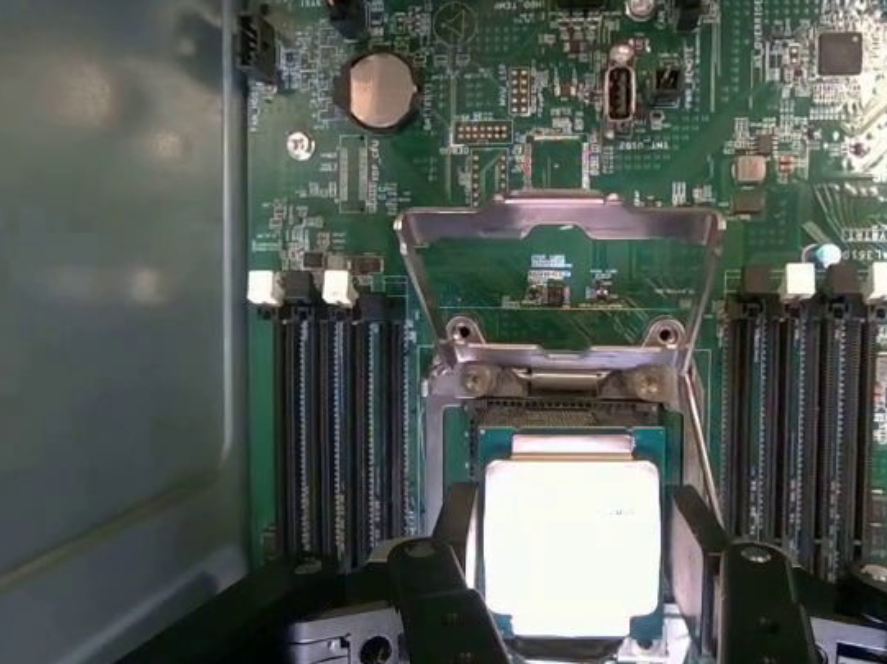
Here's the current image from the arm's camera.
Input: Could you work out how the green circuit board seen at (792, 130) must move to reach the chip seen at (840, 50), in terms of the camera's left/right, up/down and forward/back?
A: 1.2 cm to the right, 2.0 cm up, 0.2 cm back
B: 1.2 cm to the right, 2.0 cm down, 0.2 cm back
Output: A
Input: Is the chip seen at (840, 50) narrow enough for the robot's fingers, which open to 3 cm?
A: No
B: Yes
Output: B
